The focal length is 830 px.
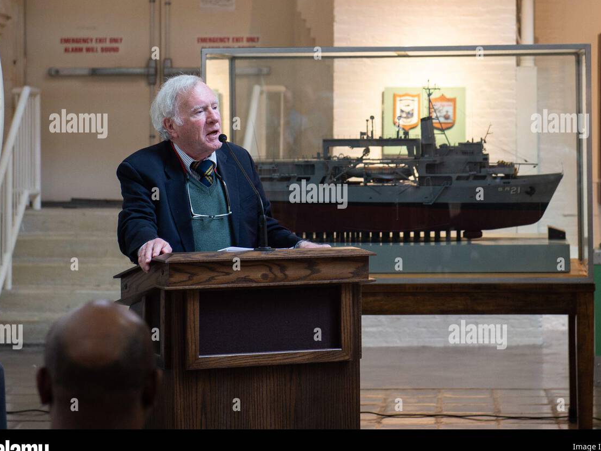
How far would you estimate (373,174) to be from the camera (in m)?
4.28

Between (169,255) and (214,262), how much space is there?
0.12 metres

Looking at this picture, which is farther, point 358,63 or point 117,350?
point 358,63

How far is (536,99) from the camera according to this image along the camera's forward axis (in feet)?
14.1

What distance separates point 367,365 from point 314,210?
5.86 ft

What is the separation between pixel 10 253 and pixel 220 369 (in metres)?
4.92

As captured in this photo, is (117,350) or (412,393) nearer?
(117,350)

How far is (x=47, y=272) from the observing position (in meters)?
6.96

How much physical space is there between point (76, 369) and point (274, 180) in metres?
3.43

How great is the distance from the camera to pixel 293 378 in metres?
2.13

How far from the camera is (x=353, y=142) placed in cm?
433

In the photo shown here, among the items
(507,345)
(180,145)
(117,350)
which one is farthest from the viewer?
(507,345)

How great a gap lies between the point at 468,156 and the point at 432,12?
8.94ft

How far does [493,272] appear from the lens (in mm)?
4228

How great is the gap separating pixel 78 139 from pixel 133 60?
39.5 inches

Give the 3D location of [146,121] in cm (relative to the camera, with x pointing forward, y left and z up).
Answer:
(861, 158, 107)

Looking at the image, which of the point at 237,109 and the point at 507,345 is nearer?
the point at 237,109

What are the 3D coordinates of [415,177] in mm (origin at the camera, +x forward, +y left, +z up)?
(4268, -590, 249)

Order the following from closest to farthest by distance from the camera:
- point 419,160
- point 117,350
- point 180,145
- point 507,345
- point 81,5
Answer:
point 117,350 → point 180,145 → point 419,160 → point 507,345 → point 81,5

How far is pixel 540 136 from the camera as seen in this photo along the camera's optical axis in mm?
4202

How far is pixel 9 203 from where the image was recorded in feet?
21.5

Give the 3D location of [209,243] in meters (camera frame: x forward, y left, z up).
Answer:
(2.60, 0.28, -0.06)

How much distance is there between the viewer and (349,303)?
2181 millimetres
